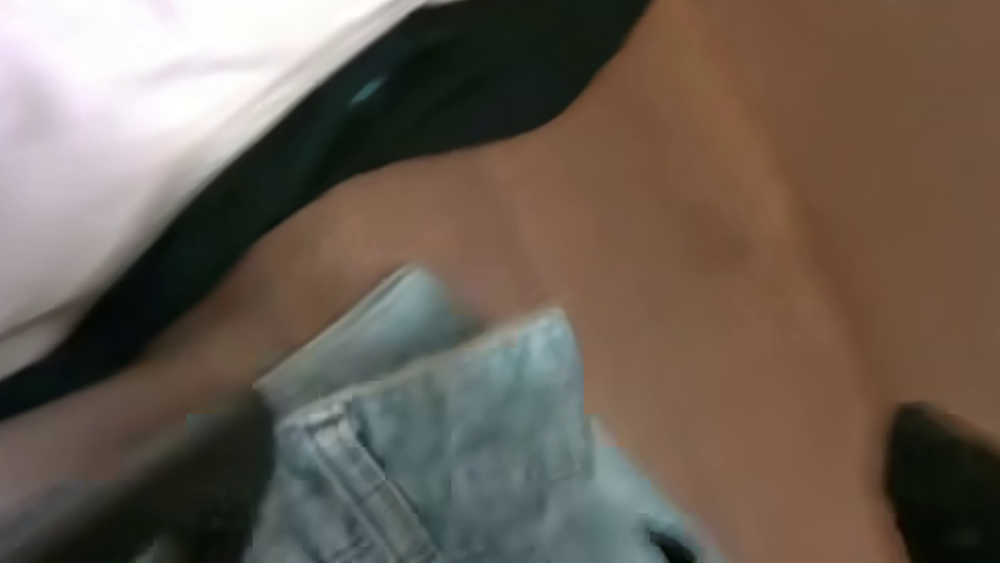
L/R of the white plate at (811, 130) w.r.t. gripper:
can't see any white plate
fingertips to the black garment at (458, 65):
8.1 in
